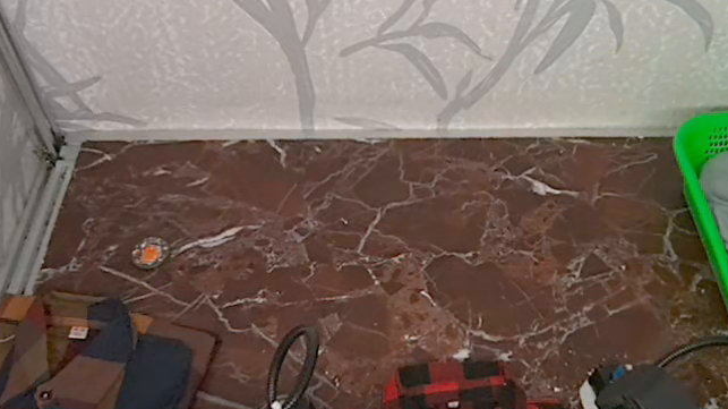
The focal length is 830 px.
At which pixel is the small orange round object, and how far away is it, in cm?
(147, 253), 110.2 cm
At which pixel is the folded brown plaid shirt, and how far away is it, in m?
(46, 339), 0.969 m
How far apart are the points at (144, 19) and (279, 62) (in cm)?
19.0
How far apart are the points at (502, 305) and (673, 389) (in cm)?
41.7
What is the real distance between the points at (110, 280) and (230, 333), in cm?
19.2
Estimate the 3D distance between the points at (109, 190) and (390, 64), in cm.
44.0
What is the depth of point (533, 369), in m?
1.002
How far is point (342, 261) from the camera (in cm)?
110.7
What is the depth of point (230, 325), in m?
1.043
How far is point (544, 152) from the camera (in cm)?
123.9
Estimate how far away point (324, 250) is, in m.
1.118
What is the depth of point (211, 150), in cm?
124.3
